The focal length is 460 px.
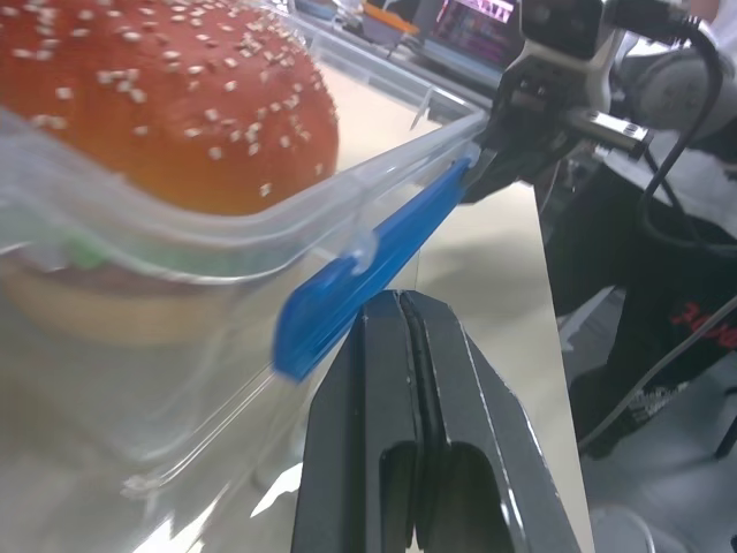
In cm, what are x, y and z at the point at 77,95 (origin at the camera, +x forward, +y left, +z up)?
(10.6, 6.9, 4.3)

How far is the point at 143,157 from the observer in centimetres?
11.1

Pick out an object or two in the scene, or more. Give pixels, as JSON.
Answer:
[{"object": "blue clip", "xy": [369, 264]}]

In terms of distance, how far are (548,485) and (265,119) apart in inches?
4.67

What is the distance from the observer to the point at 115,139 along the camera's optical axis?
10.9cm

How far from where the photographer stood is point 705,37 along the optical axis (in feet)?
0.76

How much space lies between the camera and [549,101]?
264mm

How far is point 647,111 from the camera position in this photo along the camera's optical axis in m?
0.32

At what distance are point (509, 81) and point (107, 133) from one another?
23.1 centimetres

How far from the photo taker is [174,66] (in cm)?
12.0

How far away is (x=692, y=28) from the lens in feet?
0.72

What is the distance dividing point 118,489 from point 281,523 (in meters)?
0.05

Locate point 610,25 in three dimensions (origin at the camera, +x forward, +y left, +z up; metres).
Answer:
(0.226, -0.122, 0.127)

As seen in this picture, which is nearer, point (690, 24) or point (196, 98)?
point (196, 98)

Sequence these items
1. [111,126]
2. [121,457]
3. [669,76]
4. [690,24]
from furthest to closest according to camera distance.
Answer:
1. [669,76]
2. [690,24]
3. [121,457]
4. [111,126]

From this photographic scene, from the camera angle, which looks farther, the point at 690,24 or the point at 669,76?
the point at 669,76

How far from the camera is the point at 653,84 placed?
1.018ft
